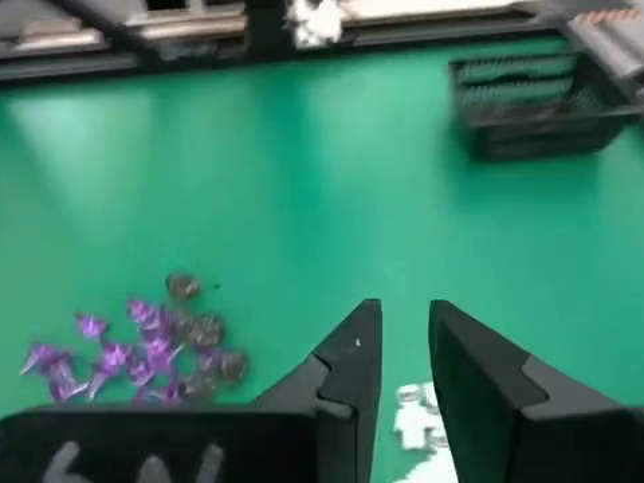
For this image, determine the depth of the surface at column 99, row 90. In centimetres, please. 53 centimetres, roughly.
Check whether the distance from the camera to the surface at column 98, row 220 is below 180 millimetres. no
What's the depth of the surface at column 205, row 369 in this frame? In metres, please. 0.29 metres, roughly.
